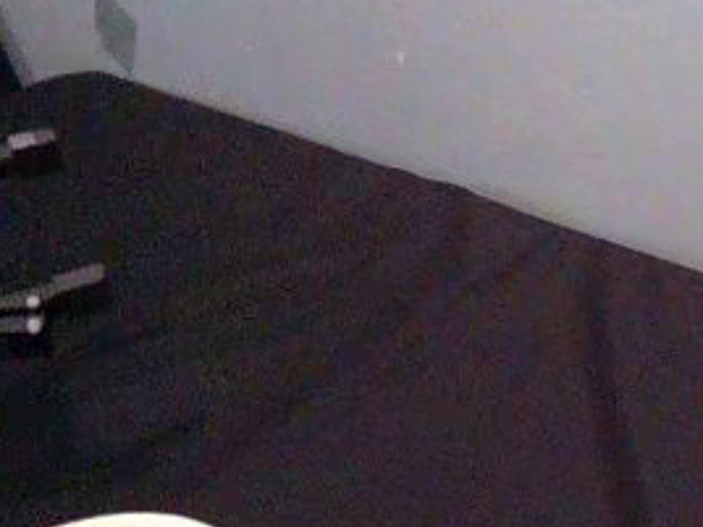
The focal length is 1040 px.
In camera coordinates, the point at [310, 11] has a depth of 64.6 cm.
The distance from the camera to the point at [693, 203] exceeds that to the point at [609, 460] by 8.3 cm.
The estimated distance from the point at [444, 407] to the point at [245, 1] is 35.1 cm.
